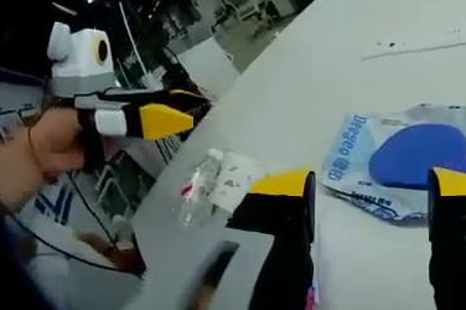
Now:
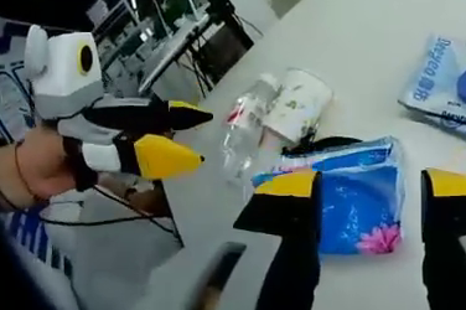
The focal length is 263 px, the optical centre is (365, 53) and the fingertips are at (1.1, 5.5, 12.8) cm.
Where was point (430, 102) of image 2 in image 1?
[343, 181]
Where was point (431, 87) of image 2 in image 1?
[346, 166]
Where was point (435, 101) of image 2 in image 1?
[348, 180]
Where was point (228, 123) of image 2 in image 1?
[183, 196]
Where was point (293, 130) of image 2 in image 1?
[232, 205]
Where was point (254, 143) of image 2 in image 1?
[206, 213]
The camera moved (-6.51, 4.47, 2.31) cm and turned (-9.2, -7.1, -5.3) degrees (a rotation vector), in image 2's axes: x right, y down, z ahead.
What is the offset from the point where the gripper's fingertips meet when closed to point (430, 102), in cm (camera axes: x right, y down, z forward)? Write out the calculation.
Match in image 1: (343, 181)
Lens distortion: too large to triangulate
Depth ≈ 24.9 cm
Right of the camera ≈ 6.4 cm
Down from the camera ≈ 4.8 cm
Offset = (right, down, depth) − fingertips = (6.4, 4.8, 24.9) − (1.1, 5.5, 12.8) = (5.3, -0.7, 12.1) cm
Between the fingers? no
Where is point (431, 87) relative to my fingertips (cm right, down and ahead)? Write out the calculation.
Match in image 1: (346, 166)
Lens distortion: too large to triangulate
Depth ≈ 26.3 cm
Right of the camera ≈ 6.9 cm
Down from the camera ≈ 3.5 cm
Offset = (right, down, depth) − fingertips = (6.9, 3.5, 26.3) − (1.1, 5.5, 12.8) = (5.8, -2.0, 13.5) cm
Between the fingers? no
